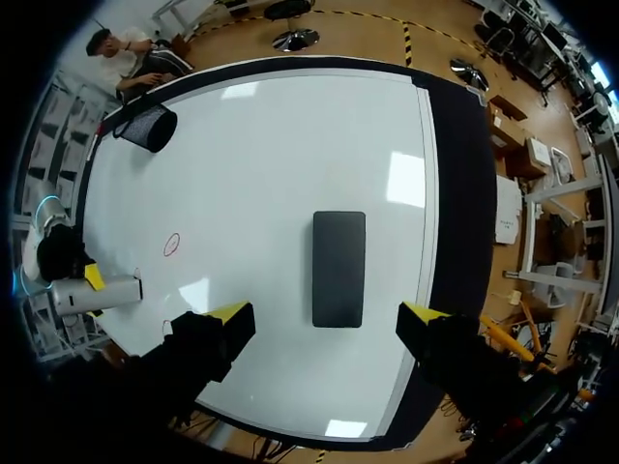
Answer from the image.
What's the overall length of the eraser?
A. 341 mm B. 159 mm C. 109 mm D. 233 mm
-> C.
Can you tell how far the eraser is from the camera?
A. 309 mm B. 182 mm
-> B.
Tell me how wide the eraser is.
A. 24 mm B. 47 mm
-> B.
